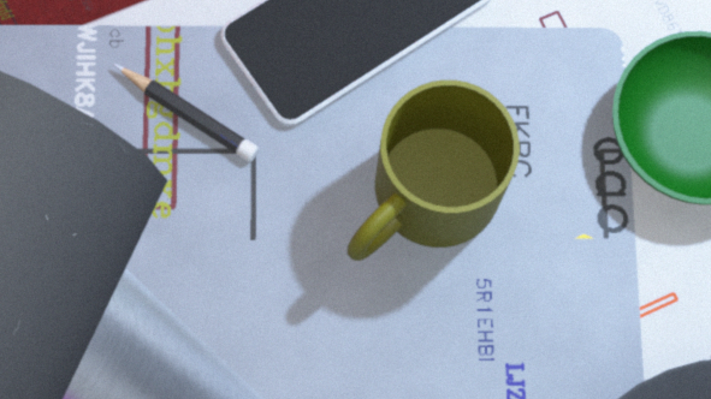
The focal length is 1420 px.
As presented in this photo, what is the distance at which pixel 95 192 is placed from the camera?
0.249 meters

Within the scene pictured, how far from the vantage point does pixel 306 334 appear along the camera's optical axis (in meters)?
0.789

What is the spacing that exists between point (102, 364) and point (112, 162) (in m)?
0.054

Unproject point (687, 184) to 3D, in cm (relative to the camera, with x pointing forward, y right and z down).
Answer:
(81.0, 19.1, -0.9)

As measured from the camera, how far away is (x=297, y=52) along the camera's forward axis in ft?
2.707

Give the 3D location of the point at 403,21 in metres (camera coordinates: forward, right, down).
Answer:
(0.832, 0.028, -0.105)

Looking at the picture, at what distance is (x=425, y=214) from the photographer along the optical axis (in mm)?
742

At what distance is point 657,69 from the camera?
82.2 centimetres

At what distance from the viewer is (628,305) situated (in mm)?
798

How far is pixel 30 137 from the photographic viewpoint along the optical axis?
0.795ft

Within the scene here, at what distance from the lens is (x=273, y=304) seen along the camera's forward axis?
2.603 feet

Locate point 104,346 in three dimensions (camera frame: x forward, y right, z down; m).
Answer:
(0.283, -0.050, 0.029)

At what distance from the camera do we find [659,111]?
0.826m
